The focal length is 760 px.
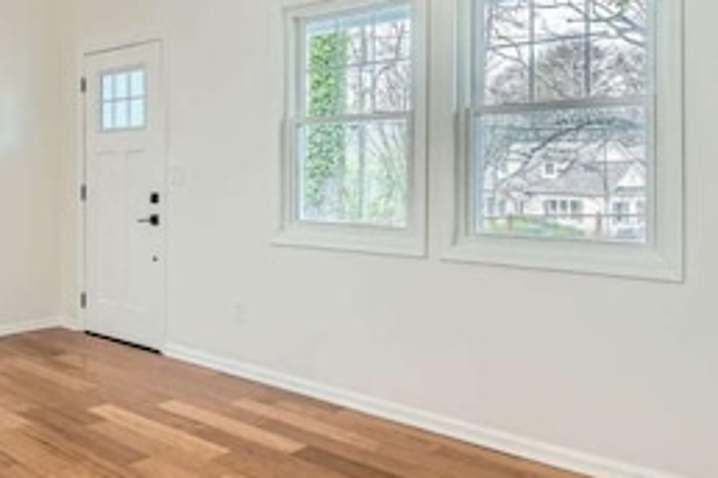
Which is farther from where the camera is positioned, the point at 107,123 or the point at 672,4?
the point at 107,123

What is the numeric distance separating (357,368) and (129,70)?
2.59 meters

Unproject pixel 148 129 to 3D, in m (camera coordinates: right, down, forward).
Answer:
(-1.38, -0.73, 4.77)

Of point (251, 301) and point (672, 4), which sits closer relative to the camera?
point (672, 4)

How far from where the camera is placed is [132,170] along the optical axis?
4.96 m

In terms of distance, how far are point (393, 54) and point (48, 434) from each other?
2411 millimetres

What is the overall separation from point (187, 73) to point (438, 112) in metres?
1.81

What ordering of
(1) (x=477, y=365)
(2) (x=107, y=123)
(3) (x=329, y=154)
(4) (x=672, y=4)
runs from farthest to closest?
(2) (x=107, y=123)
(3) (x=329, y=154)
(1) (x=477, y=365)
(4) (x=672, y=4)

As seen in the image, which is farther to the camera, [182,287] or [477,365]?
[182,287]

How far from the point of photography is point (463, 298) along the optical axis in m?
3.43

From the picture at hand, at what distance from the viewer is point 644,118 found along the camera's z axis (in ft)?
9.69

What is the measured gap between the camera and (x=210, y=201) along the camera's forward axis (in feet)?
14.6

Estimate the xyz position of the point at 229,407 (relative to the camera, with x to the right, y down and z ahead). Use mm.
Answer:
(-658, 819, 3822)

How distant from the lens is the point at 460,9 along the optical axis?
11.0ft

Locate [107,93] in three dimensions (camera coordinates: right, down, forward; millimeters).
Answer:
(-1785, -1041, 5135)

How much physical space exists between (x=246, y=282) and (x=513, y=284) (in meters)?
1.67

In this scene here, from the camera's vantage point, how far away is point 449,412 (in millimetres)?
3509

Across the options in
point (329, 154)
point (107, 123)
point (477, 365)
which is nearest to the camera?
point (477, 365)

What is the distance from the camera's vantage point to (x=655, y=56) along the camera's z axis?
2.89 meters

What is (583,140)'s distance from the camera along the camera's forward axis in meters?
3.14

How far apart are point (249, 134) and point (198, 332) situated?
1263mm

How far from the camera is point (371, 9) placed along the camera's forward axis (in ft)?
12.4

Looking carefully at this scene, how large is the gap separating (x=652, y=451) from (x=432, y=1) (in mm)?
2059
